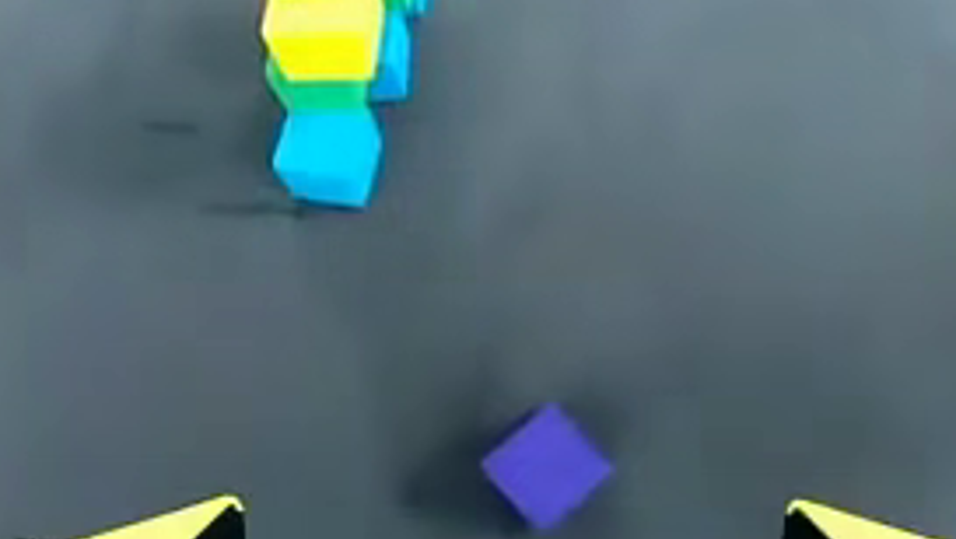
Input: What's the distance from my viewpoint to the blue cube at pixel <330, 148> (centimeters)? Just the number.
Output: 26.0
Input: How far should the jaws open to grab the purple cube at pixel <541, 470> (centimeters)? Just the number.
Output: 3.1
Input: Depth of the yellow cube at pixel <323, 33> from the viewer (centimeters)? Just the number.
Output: 21.2
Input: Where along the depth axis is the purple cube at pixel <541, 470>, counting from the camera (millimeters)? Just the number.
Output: 222
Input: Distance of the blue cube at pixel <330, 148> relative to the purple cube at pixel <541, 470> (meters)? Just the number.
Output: 0.134
